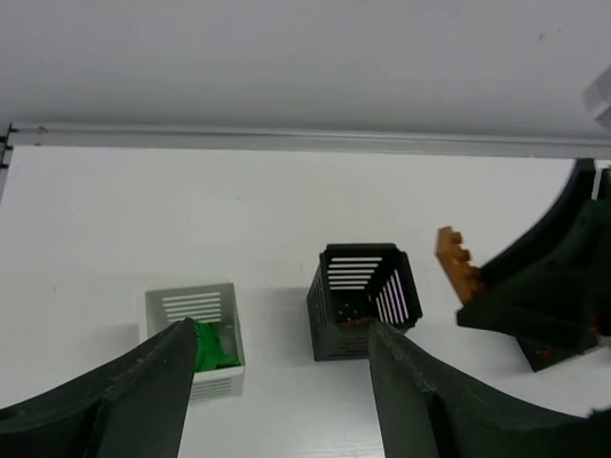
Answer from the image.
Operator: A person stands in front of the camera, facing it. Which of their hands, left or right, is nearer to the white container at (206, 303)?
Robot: right
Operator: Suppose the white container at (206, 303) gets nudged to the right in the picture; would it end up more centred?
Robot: yes
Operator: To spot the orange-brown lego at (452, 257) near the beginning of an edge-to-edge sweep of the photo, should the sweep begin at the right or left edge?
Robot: right
